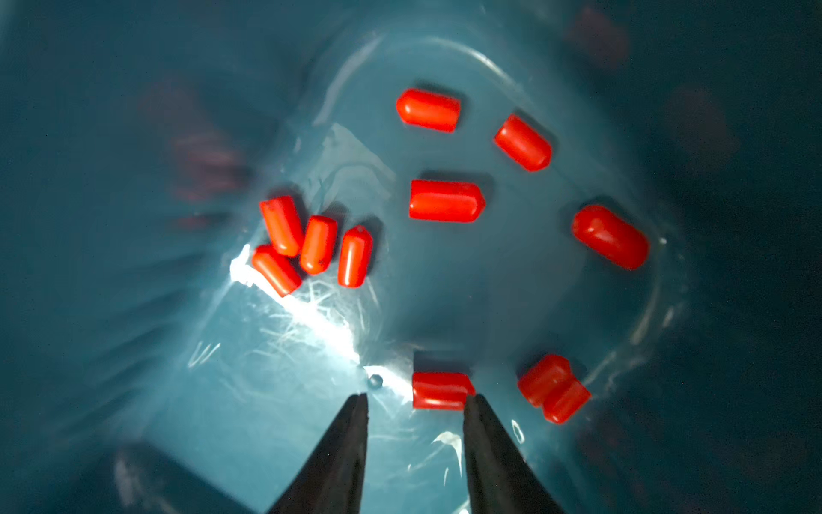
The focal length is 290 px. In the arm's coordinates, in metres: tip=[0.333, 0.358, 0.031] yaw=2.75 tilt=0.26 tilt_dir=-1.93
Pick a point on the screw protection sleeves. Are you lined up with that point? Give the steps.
Screw protection sleeves: pixel (446, 201)
Going straight down, the gripper lands at: (413, 393)
Offset right in the image ≈ 0.010 m
Offset up in the image ≈ 0.065 m
Image right, in the arm's axes = (cos(yaw), sin(yaw)) = (cos(2.75), sin(2.75)) = (-0.924, 0.382)
Image up, in the arm's axes = (-sin(yaw), cos(yaw)) = (-0.382, -0.924)
Move = offset right × image right + offset up × image up = 0.010 × (-0.924, 0.382) + 0.065 × (-0.382, -0.924) = (-0.034, -0.056) m
Target = tip + move = (0.333, 0.358) + (-0.034, -0.056) = (0.299, 0.302) m
Length of the move = √((-0.034)² + (-0.056)²) = 0.066 m
Lined up (within 0.02 m)? 0.066 ≥ 0.02, so no
